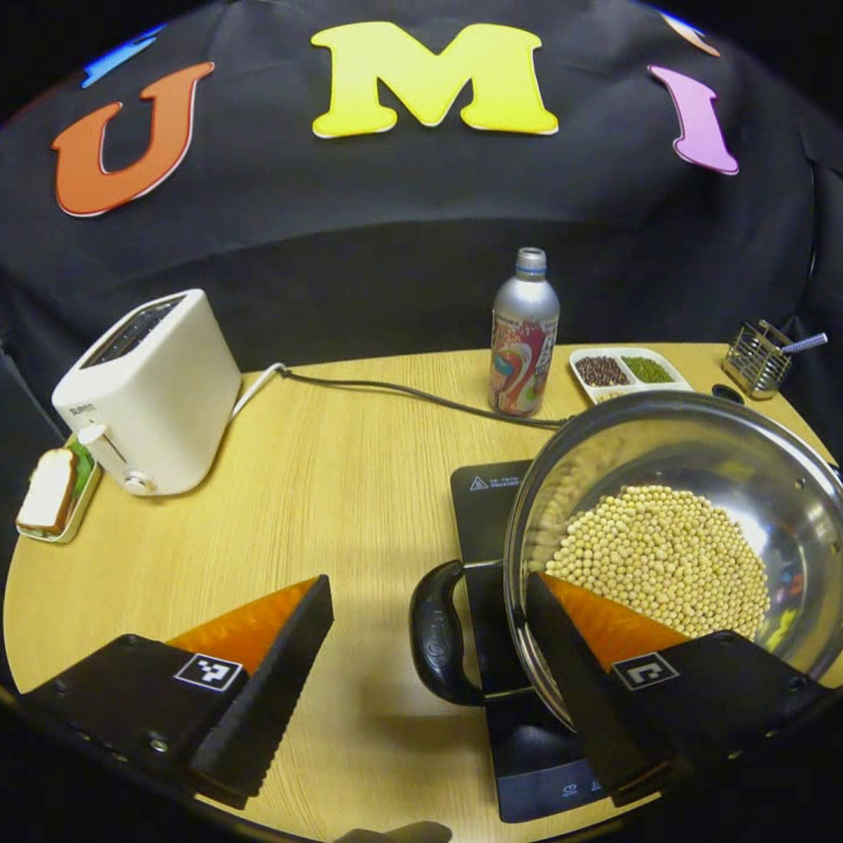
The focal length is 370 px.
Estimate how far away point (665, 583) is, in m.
0.178
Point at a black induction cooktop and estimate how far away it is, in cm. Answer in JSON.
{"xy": [492, 498], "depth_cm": 24.6}
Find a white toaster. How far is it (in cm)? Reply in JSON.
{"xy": [153, 392], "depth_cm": 25.4}
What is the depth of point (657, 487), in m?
0.231
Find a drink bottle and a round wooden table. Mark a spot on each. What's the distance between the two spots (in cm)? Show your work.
Drink bottle: pixel (523, 351), depth ≈ 31.9 cm
Round wooden table: pixel (275, 527), depth ≈ 29.6 cm
Offset across the image ≈ 28.0 cm
Depth offset = 31.9 − 29.6 = 2.3 cm
Distance = √(offset across the image² + depth offset²) = √(28.0² + 2.3²) = 28.1 cm
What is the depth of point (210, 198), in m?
0.349
